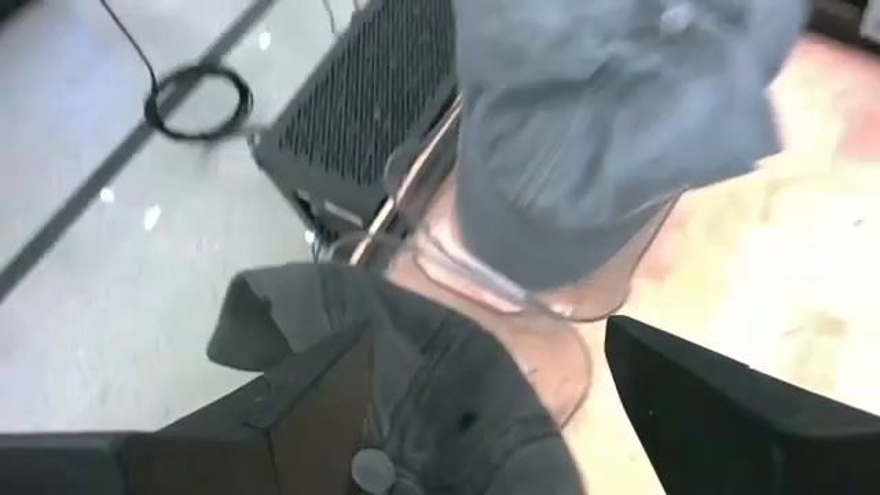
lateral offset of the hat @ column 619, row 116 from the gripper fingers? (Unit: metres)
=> right 0.088 m
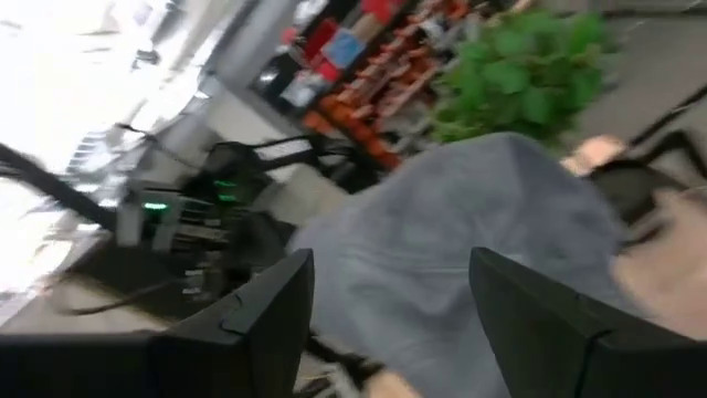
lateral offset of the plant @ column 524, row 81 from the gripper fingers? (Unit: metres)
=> right 0.174 m
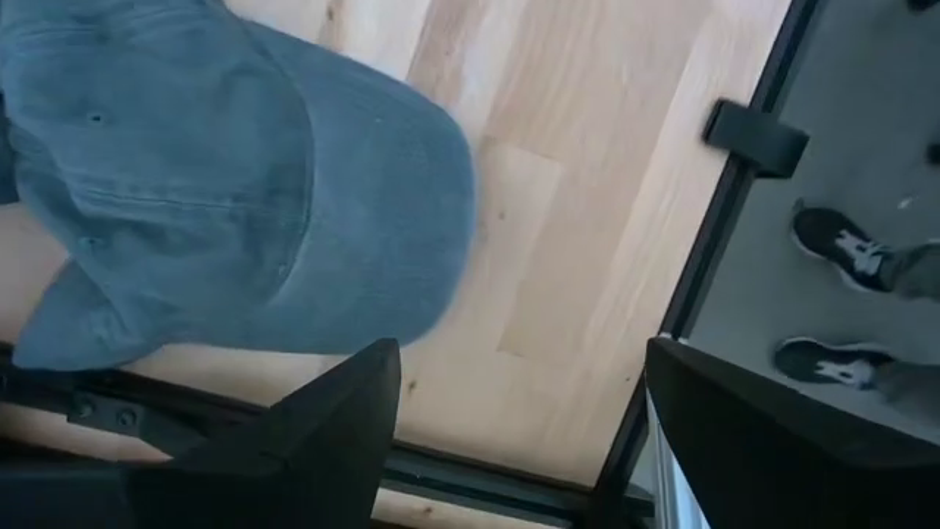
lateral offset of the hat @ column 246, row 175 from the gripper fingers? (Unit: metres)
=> left 0.119 m
